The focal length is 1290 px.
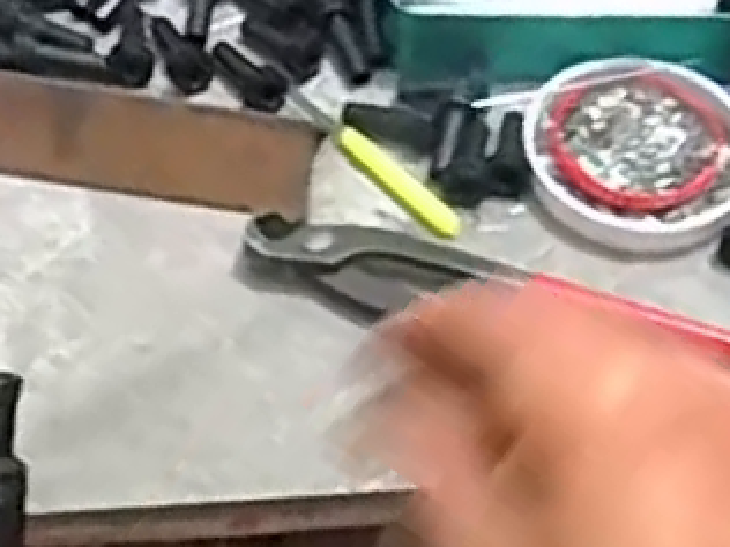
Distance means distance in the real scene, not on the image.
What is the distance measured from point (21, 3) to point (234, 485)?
24.4 cm

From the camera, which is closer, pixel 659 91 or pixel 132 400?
pixel 132 400

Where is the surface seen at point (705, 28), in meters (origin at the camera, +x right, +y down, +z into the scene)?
(0.140, -0.101, 0.525)

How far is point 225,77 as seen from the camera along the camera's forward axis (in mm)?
548

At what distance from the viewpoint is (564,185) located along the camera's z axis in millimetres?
502

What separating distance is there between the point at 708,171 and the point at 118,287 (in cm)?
22.7

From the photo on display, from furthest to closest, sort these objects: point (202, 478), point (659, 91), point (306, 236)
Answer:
point (659, 91) → point (306, 236) → point (202, 478)

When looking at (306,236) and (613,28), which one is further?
(613,28)

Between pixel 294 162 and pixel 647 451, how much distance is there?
0.948 ft

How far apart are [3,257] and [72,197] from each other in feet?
0.120

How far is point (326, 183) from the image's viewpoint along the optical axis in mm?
507

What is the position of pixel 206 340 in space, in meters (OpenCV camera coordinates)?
(-0.055, 0.024, 0.463)

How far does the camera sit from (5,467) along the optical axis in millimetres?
317

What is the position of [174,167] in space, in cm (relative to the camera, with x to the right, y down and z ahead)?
(-7.2, -4.0, 50.4)

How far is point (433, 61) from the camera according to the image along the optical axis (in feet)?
1.776

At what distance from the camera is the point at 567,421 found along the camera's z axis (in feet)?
0.782

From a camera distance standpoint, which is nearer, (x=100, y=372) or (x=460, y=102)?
(x=100, y=372)

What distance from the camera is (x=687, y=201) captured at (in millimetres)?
493

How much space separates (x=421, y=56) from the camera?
541 mm

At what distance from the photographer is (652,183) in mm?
502

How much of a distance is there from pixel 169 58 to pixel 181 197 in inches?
2.44

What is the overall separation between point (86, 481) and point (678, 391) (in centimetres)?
24.0

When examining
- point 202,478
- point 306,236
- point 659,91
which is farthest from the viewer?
point 659,91
